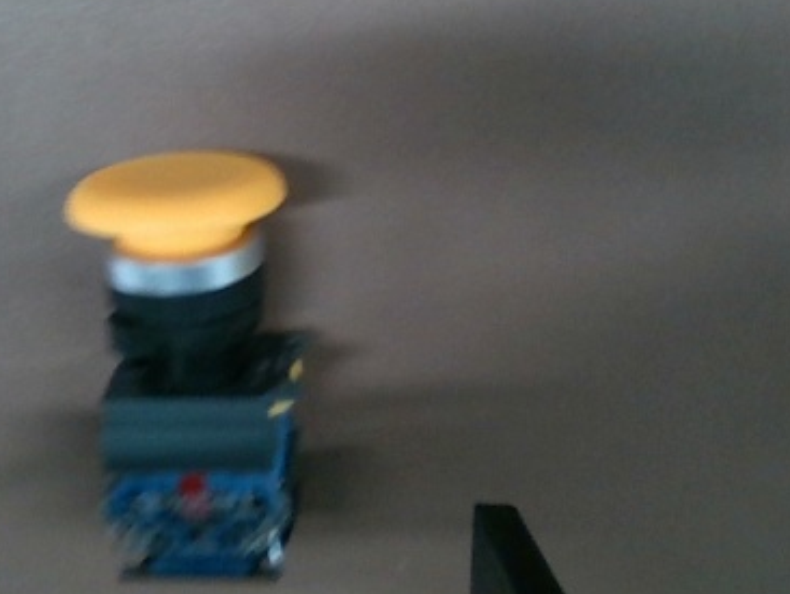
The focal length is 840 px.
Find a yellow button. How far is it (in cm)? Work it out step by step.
Position in the image: (178, 195)
Endpoints: (66, 218), (287, 193)
Size in pixels = √((287 - 66)² + (218 - 193)²) = 222 px
Actual size ≈ 4.1 cm
Distance from the camera = focal length × actual size / size in pixels = 840 × 4.1 / 222 = 15.5 cm
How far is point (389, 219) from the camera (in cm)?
16.9
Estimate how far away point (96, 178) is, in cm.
16.3
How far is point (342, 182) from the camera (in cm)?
16.8
